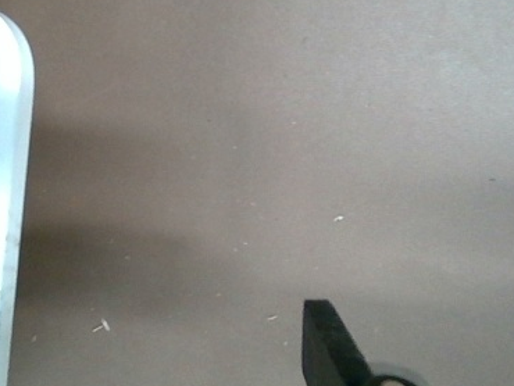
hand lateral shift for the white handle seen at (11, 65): 3 centimetres to the left
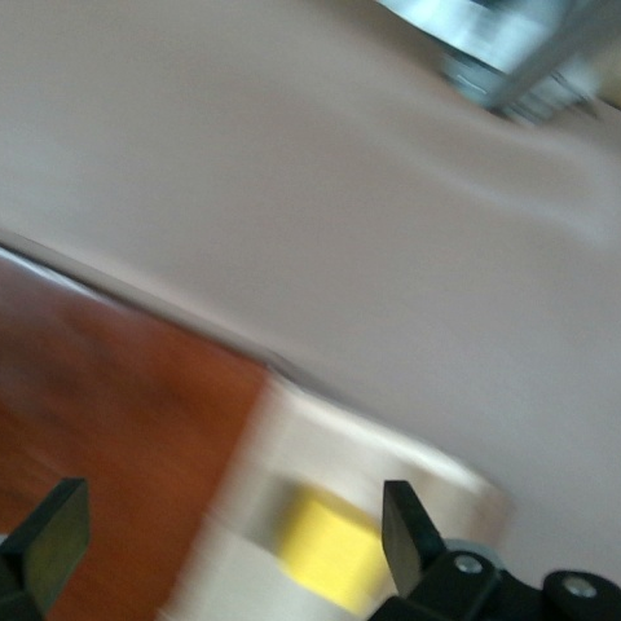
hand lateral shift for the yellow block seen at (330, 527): 7 centimetres to the right
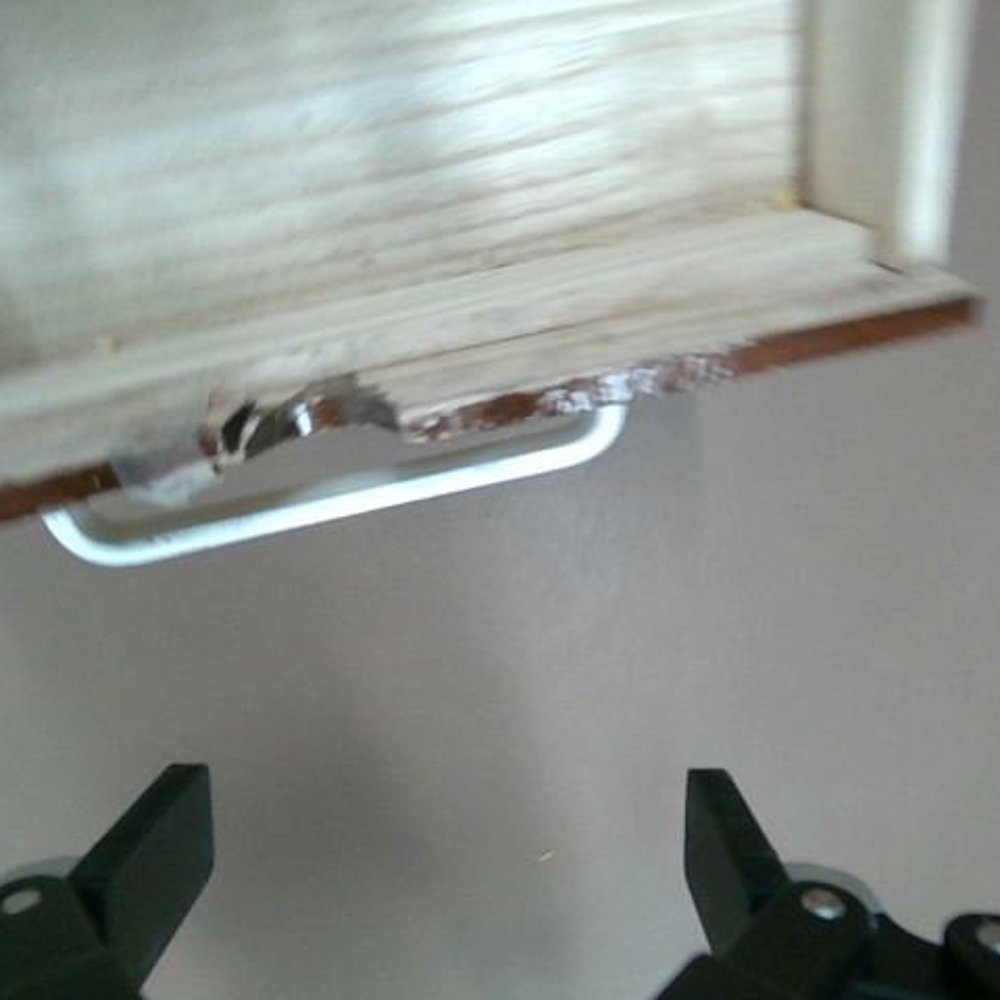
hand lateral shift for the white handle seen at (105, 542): 15 centimetres to the left
